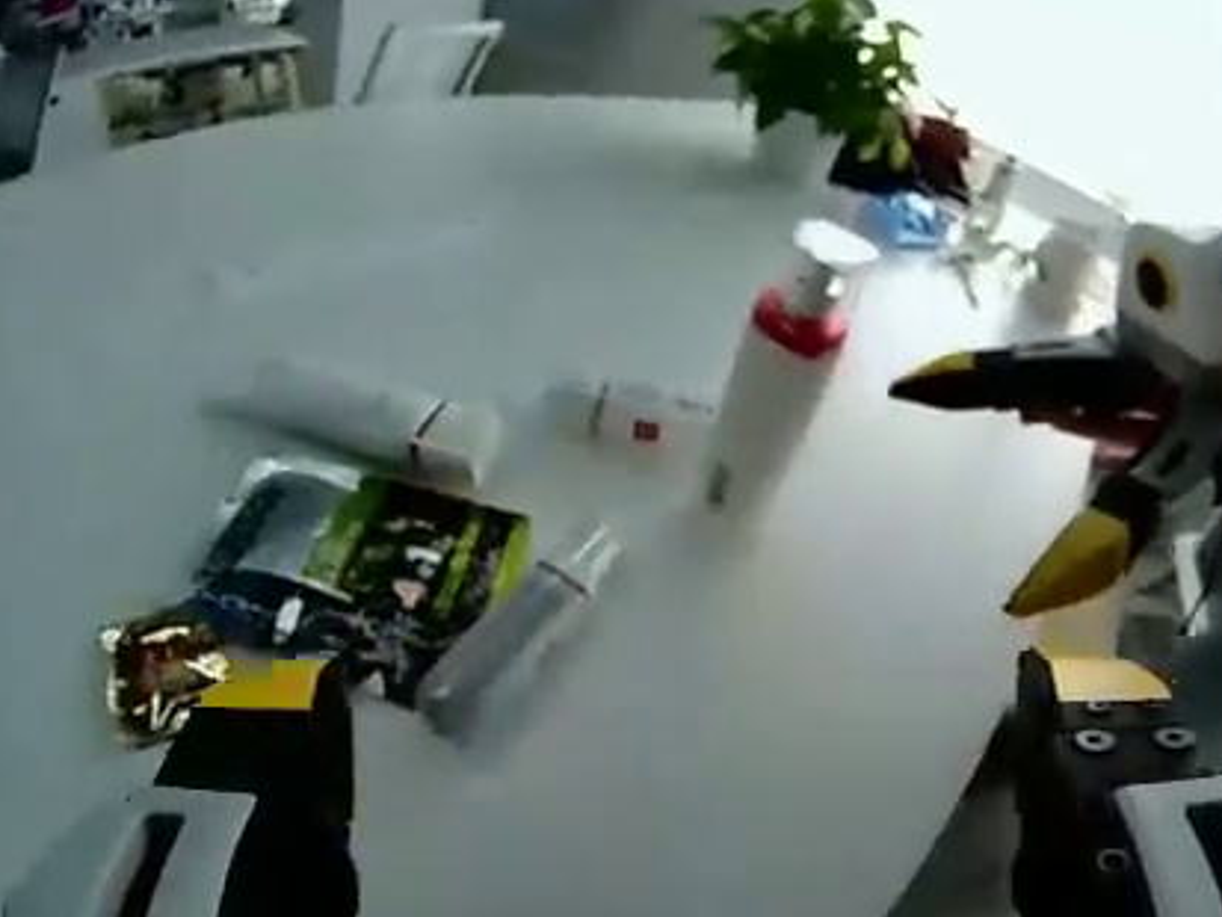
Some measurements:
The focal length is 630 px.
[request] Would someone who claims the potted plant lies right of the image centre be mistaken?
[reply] no
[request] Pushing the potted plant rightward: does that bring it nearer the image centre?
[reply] no
